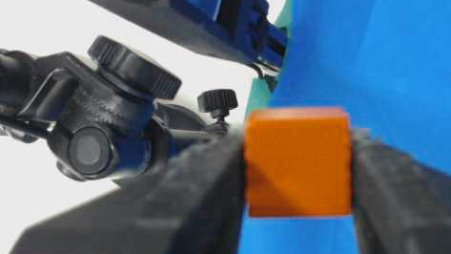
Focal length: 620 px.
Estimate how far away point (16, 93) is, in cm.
27.9
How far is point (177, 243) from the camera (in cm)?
9.1
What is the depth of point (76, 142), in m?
0.275
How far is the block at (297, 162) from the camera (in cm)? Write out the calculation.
Real size ≈ 2.2 cm
Opposite edges: (246, 162), (350, 162)
Apparent size = 350 − 246 = 104 px
Distance from the camera = focal length × real size ÷ apparent size = 620 × 2.2 ÷ 104 = 13.1 cm
